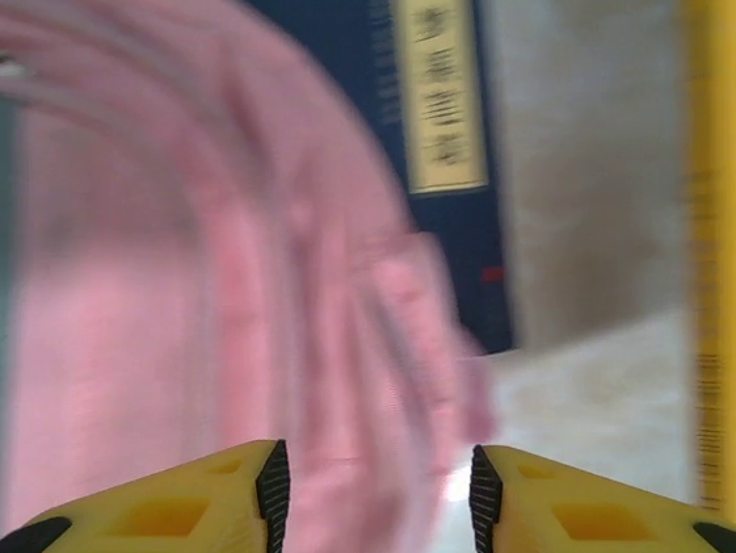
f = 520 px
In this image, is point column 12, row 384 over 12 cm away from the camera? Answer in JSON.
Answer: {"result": true}
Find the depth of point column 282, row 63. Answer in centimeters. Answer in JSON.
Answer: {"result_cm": 21.7}
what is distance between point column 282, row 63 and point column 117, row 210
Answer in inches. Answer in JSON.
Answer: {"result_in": 3.5}
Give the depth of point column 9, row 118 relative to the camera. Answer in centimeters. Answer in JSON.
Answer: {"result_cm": 18.3}
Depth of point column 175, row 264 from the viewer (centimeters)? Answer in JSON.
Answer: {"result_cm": 20.5}
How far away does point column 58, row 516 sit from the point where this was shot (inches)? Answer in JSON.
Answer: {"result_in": 2.6}
